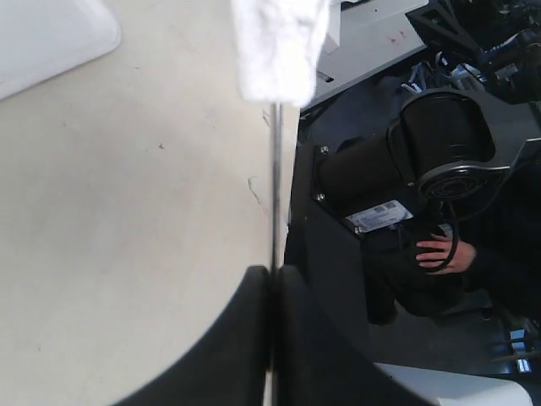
Between the spot at pixel x=19, y=320 and the spot at pixel x=407, y=50, the one closer to the camera is the spot at pixel x=19, y=320.
